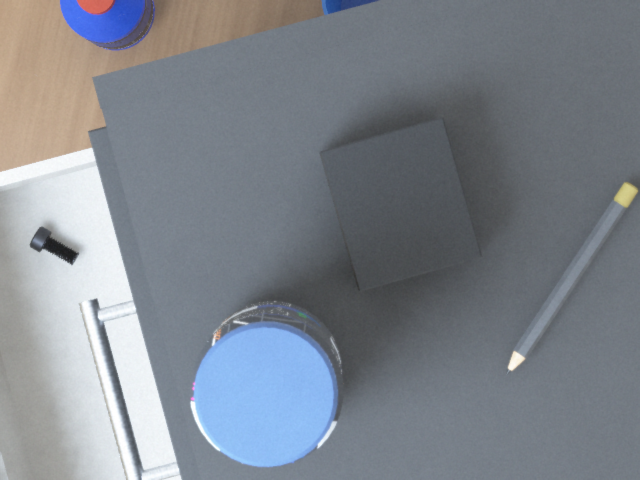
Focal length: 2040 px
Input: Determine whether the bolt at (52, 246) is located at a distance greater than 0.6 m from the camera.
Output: Yes
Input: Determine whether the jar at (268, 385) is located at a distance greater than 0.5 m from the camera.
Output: Yes
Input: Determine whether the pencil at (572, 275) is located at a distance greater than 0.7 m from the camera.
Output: Yes
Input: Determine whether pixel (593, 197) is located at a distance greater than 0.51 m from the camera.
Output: Yes
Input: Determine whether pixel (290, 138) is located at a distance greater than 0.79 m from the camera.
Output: Yes
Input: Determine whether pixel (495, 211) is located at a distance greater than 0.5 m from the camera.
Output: Yes
